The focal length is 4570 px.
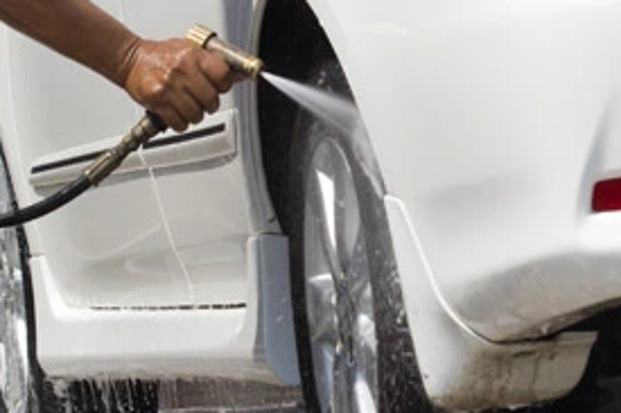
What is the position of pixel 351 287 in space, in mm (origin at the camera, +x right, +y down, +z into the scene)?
(61, 122, 6864)

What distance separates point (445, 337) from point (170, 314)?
2.06 meters

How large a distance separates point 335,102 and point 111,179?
1.87m

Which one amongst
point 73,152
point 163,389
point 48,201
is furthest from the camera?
point 163,389

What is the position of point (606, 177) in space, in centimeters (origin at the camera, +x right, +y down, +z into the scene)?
(37, -4, 572)

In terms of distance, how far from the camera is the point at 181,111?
6.53m

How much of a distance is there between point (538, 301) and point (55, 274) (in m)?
3.42

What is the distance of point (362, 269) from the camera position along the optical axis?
266 inches

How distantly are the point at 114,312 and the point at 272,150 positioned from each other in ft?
4.69

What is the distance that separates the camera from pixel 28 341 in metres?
9.88

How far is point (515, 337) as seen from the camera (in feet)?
20.0

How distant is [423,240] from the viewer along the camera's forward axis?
6163mm

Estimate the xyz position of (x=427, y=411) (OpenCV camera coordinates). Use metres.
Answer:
(0.17, 0.29, 6.42)

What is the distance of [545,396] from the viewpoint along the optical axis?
6.32 metres

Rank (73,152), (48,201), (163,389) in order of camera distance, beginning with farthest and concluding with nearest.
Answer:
1. (163,389)
2. (73,152)
3. (48,201)

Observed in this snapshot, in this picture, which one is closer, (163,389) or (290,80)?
(290,80)

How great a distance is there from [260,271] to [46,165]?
5.36 ft

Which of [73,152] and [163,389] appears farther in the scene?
[163,389]

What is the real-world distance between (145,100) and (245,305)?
1.03 m

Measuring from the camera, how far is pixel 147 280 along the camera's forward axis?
27.5 feet

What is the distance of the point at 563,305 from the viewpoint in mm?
5916

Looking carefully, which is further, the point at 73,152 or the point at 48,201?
the point at 73,152

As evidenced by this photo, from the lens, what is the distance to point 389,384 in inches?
254
